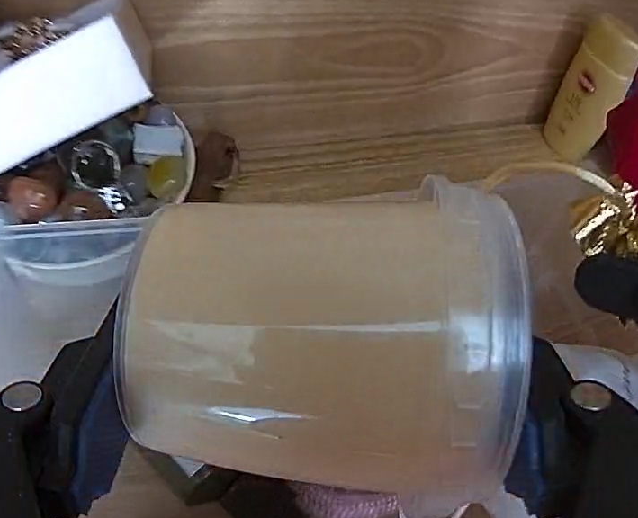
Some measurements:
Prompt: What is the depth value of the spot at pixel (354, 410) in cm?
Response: The spot at pixel (354, 410) is at a depth of 8.5 cm.

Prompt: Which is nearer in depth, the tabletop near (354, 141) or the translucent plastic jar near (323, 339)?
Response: Of the tabletop near (354, 141) and the translucent plastic jar near (323, 339), the camera is closer to the translucent plastic jar.

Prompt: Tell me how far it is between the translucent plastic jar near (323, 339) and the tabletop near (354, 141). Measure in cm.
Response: The distance of the translucent plastic jar near (323, 339) from the tabletop near (354, 141) is about 26.9 cm.

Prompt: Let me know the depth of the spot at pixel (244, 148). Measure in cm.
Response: The spot at pixel (244, 148) is at a depth of 31.4 cm.

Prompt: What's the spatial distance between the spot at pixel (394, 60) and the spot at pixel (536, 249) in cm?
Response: The direct distance between the spot at pixel (394, 60) and the spot at pixel (536, 249) works out to 13.4 cm.

